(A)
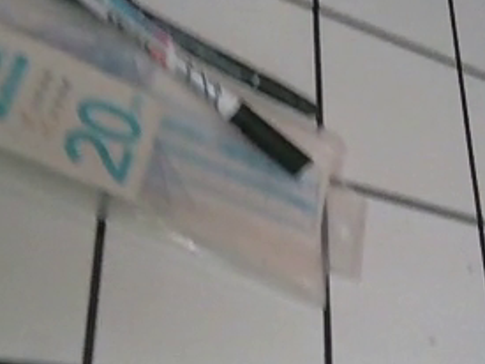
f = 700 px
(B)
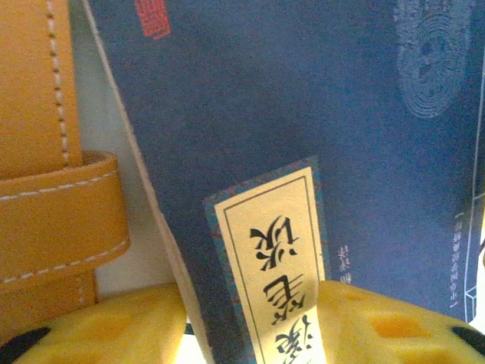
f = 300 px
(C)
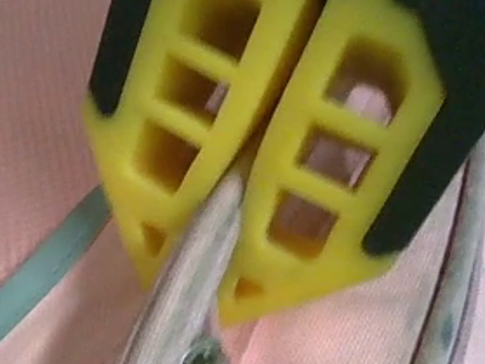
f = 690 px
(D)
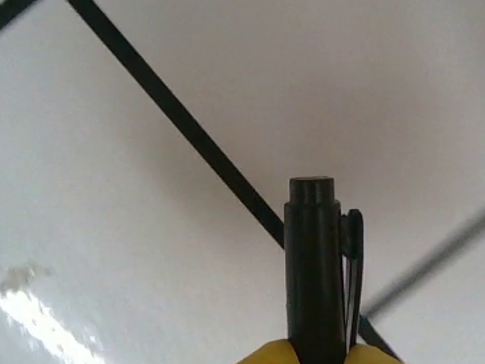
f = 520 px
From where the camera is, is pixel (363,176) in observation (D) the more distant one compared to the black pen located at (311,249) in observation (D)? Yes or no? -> yes
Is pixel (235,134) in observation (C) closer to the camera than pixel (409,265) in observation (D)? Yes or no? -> yes
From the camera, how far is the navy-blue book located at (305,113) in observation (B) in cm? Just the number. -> 7.5
